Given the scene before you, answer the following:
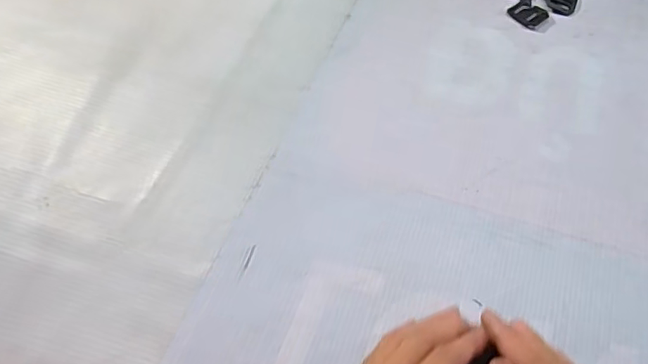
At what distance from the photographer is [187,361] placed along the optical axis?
0.354 meters

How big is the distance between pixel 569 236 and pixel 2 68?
460 mm

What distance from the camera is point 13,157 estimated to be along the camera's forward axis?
441 mm

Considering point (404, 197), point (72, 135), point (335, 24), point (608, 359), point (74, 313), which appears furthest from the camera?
point (335, 24)

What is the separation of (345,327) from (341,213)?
0.082 m

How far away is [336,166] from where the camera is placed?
0.426m

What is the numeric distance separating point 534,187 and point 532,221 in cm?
2.9

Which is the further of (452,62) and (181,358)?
(452,62)

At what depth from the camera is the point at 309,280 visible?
380mm

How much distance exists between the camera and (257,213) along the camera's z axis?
1.342 ft

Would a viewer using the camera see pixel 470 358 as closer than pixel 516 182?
Yes

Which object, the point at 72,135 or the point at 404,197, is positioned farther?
the point at 72,135

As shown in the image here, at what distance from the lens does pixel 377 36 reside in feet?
1.638

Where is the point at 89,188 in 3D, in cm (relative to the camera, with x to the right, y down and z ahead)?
(-16.1, 0.3, 42.4)

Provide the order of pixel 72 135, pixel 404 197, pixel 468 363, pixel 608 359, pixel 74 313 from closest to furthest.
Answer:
pixel 468 363, pixel 608 359, pixel 74 313, pixel 404 197, pixel 72 135

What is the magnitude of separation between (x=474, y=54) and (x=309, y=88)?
151mm

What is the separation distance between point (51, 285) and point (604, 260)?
0.363 metres

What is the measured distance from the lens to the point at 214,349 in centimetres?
35.7

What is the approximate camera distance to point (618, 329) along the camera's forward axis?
345 millimetres

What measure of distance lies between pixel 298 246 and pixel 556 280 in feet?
0.585

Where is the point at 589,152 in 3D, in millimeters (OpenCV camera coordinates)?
(213, -23, 418)

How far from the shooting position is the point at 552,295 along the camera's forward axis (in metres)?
0.361

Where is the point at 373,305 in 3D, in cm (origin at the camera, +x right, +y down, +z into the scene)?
(3.4, 8.0, 36.7)
